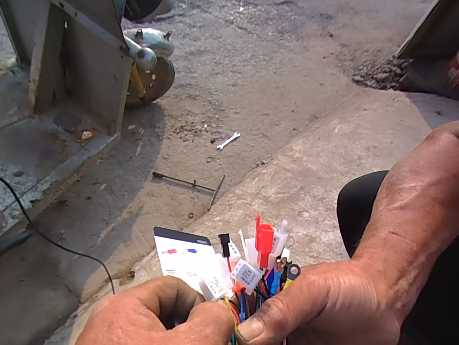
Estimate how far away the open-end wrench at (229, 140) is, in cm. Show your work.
Opposite edges: (217, 149), (239, 132)
Actual size across the view ≈ 13.1 cm
Apparent size = √((239 - 217)² + (149 - 132)²) = 28 px
Focal length ≈ 260 px
Depth = focal length × actual size / apparent size = 260 × 13.1 / 28 = 121.6 cm
